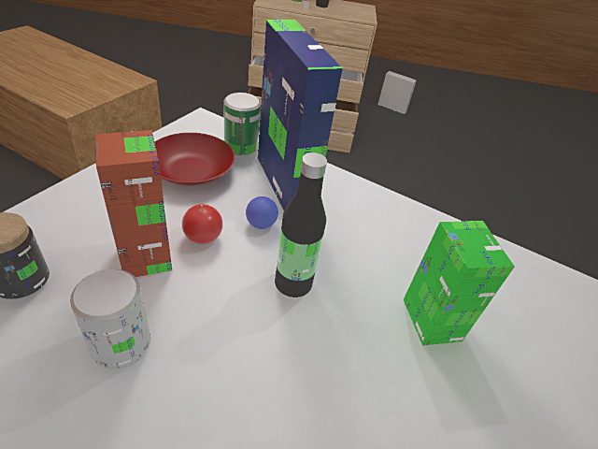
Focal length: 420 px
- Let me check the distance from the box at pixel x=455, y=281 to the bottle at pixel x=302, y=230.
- 7.9 inches
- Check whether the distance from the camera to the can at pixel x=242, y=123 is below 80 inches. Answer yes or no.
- yes
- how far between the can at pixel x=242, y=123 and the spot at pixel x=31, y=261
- 17.7 inches
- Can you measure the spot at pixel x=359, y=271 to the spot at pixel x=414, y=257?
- 4.4 inches
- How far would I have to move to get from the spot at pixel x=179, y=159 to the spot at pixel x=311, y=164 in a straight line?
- 17.5 inches
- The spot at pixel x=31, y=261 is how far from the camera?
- 22.0 inches
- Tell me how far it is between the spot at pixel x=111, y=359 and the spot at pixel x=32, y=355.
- 4.3 inches
